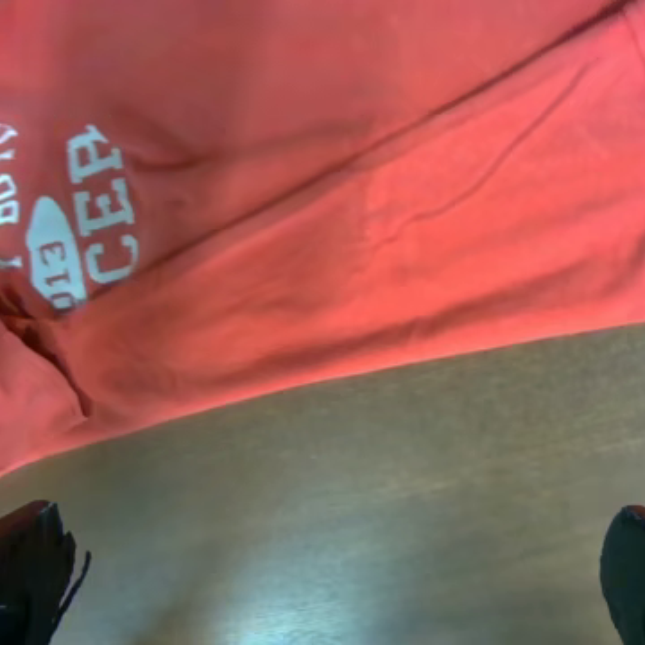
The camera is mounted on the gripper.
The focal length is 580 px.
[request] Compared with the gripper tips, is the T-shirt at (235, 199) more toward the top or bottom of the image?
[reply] The T-shirt at (235, 199) is closer to the top edge than the gripper tips.
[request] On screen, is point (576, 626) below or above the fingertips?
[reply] Point (576, 626) appears below the fingertips in the picture.
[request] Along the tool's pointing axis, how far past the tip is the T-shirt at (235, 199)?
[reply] About 29.7cm, forward only.
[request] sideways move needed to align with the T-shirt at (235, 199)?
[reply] Something like 6.6cm to the left.
